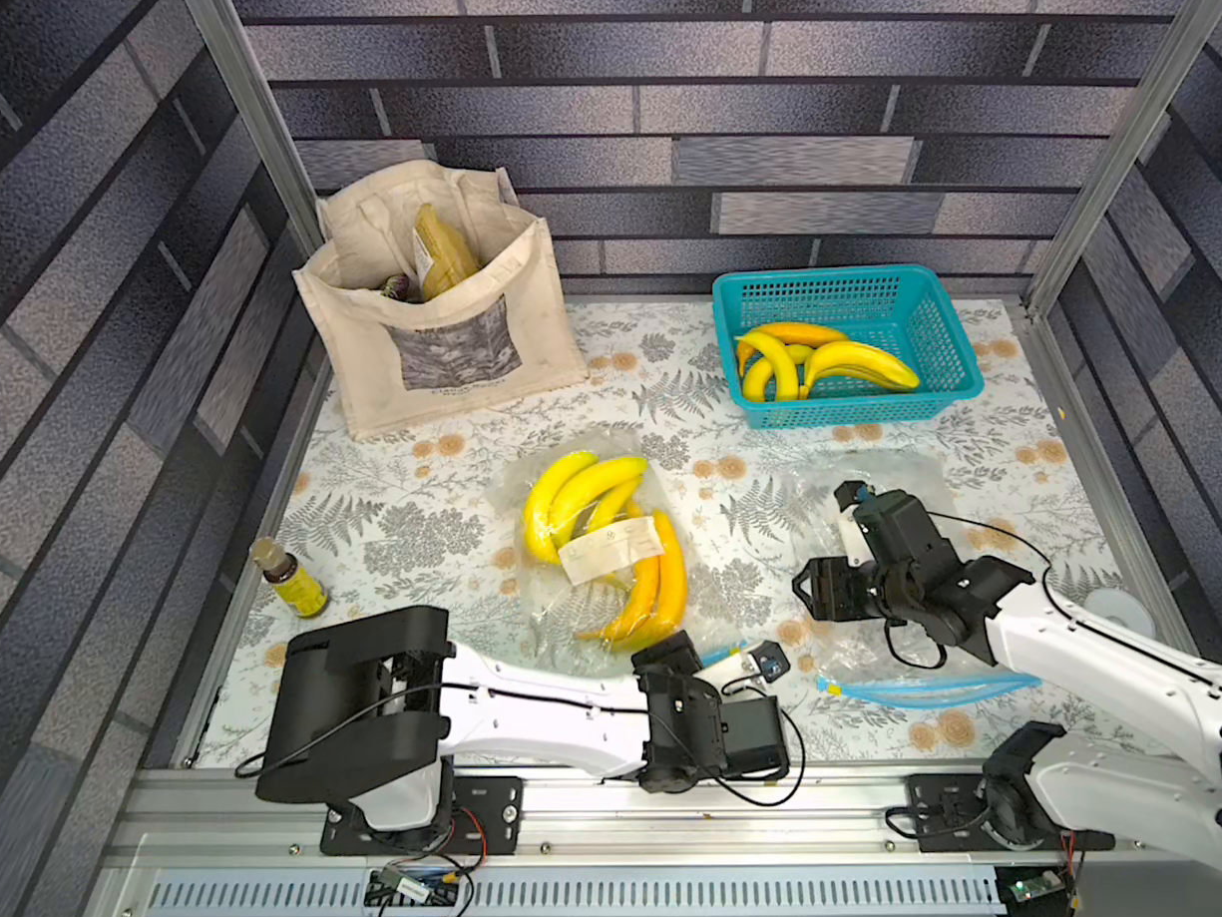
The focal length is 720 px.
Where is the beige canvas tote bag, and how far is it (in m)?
(508, 332), 0.987 m
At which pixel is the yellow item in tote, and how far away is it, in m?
(453, 257), 0.957 m
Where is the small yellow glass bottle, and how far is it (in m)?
(300, 588), 0.840 m
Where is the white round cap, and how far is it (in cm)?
(1117, 605), 84.4 cm
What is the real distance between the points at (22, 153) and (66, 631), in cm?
43.7
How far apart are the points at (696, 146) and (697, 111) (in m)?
0.054
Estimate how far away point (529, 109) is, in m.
1.008
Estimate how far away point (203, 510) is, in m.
0.887
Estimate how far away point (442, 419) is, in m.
1.078
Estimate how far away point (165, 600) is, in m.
0.815
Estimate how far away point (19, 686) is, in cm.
62.9
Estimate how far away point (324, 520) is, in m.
0.979
